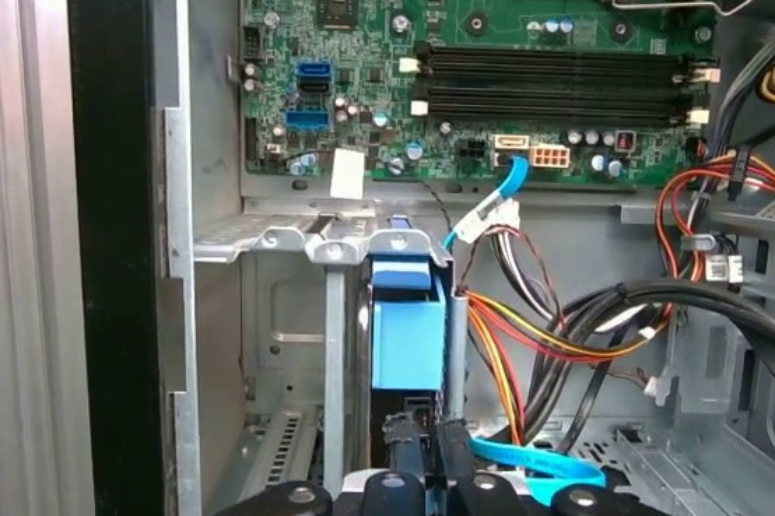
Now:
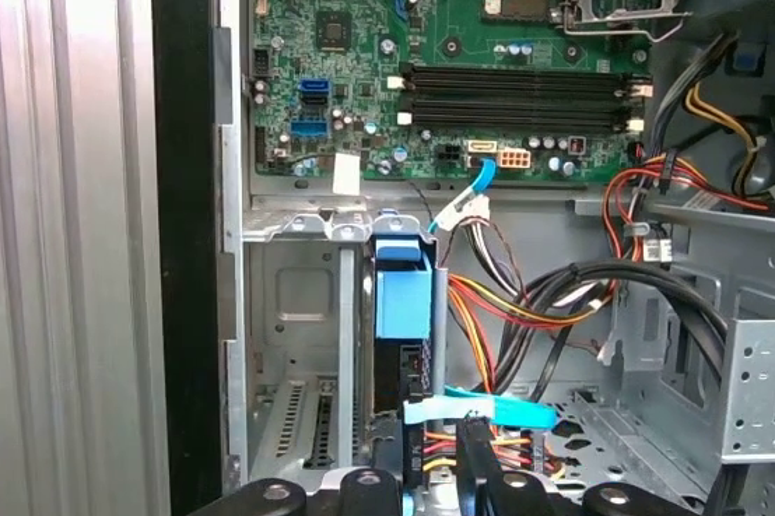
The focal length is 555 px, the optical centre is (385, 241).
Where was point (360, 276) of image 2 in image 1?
[354, 304]
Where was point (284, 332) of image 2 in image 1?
[280, 354]
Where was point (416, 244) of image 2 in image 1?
[425, 267]
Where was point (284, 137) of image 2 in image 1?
[279, 130]
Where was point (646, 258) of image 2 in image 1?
[710, 276]
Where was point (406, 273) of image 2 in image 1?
[412, 305]
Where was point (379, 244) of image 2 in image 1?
[377, 267]
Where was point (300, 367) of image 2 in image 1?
[297, 394]
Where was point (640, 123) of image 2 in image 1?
[703, 114]
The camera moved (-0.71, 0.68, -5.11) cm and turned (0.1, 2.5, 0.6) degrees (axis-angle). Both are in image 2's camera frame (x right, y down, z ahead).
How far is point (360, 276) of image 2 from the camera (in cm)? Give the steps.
Match in image 1: (354, 304)
Lens distortion: small
With the camera's turn undone = (354, 304) rotated by (-0.1, -2.5, -0.6) degrees = (330, 306)
Parallax in x = 330 - 360 = -30 px
Pixels from centre = 330 - 385 = -55 px
Depth = (focal length · move right - pixels from centre · move ahead) / parallax = (555 · (-0.71) - (-55) · (-5.11)) / (-30) = (-394.05 - 281.05) / (-30) = -675.1 / (-30) = 22.5 cm
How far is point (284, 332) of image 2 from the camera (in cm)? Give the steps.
Match in image 1: (280, 354)
Lens distortion: small
With the camera's turn undone = (280, 354) rotated by (-0.1, -2.5, -0.6) degrees = (256, 357)
Parallax in x = 256 - 284 = -28 px
Pixels from centre = 256 - 385 = -129 px
Depth = (focal length · move right - pixels from centre · move ahead) / parallax = (555 · (-0.71) - (-129) · (-5.11)) / (-28) = (-394.05 - 659.19) / (-28) = -1053.24 / (-28) = 37.6 cm
